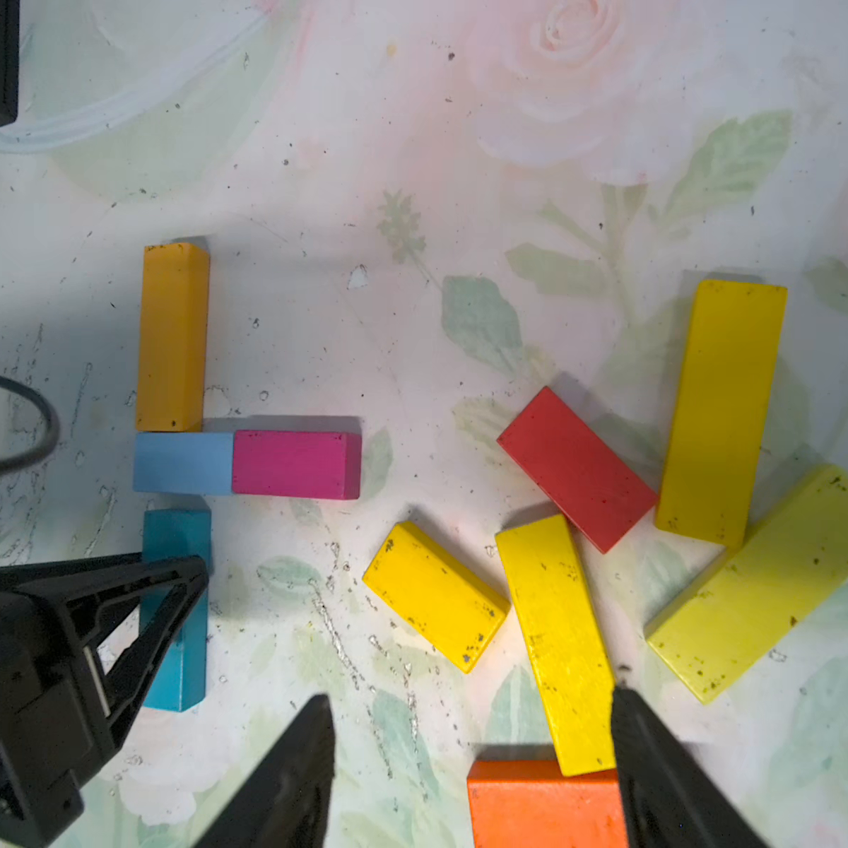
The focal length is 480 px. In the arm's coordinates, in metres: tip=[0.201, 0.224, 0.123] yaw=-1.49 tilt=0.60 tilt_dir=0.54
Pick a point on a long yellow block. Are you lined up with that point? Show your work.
Long yellow block: pixel (558, 639)
Spot straight below the gripper: (530, 588)
Gap right in the picture ~ 0.011 m
Gap up in the picture ~ -0.018 m
Picture right, in the arm's axes = (cos(yaw), sin(yaw)) = (cos(-1.49), sin(-1.49)) = (0.081, -0.997)
Picture up, in the arm's axes = (-sin(yaw), cos(yaw)) = (0.997, 0.081)
Move = gap right * picture right + gap up * picture up = 0.011 * (0.081, -0.997) + (-0.018) * (0.997, 0.081) = (-0.017, -0.012) m
Target = tip + move = (0.201, 0.224) + (-0.017, -0.012) = (0.184, 0.212) m
Distance to move = sqrt((-0.017)**2 + (-0.012)**2) = 0.021 m
Lined up (within 0.02 m)? 0.021 >= 0.02, so no
